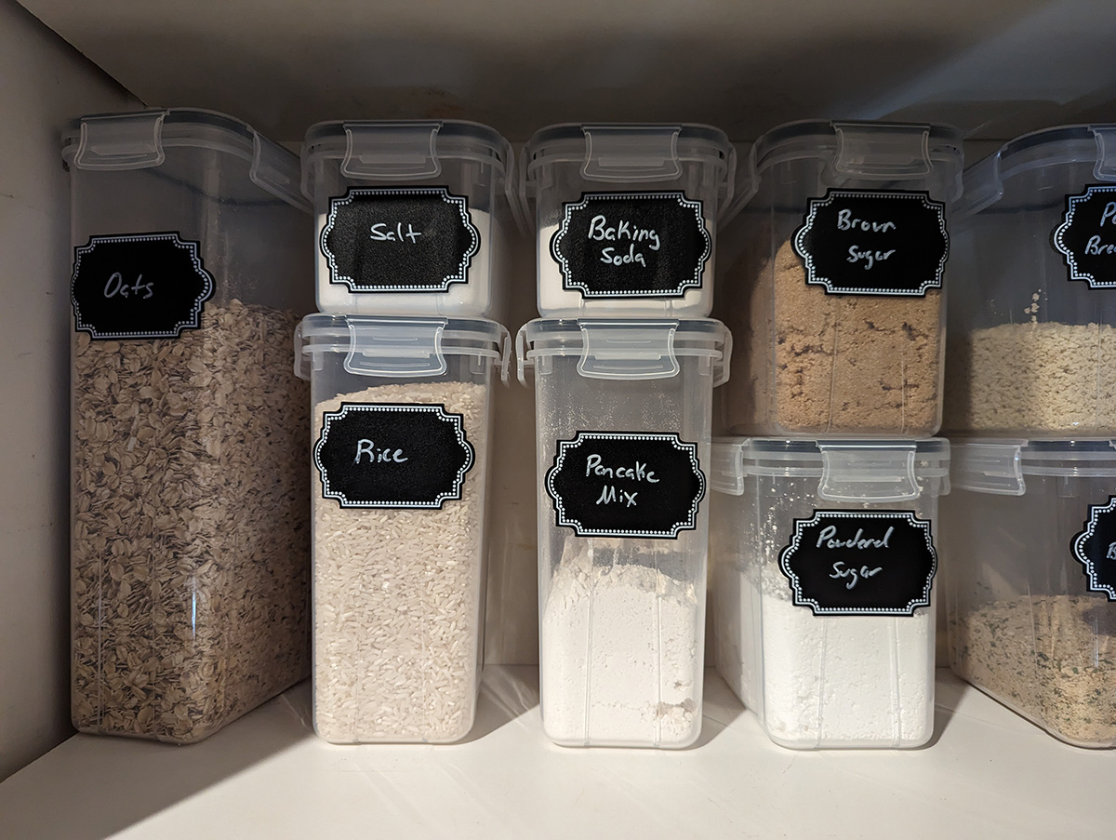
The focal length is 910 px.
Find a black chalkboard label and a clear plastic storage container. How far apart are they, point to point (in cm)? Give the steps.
Black chalkboard label: pixel (626, 485), depth ≈ 40.6 cm
Clear plastic storage container: pixel (183, 426), depth ≈ 40.4 cm
Offset across the image ≈ 19.9 cm
Depth offset = 40.6 - 40.4 = 0.2 cm
Straight-line distance = sqrt(offset across the image^2 + depth offset^2) = sqrt(19.9^2 + 0.2^2) = 19.9 cm
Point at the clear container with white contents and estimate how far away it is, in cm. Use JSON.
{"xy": [624, 524], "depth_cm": 40.7}
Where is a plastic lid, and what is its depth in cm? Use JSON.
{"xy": [179, 133], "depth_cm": 41.0}
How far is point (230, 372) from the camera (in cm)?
41.6
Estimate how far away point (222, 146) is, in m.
0.413
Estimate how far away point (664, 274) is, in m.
0.406
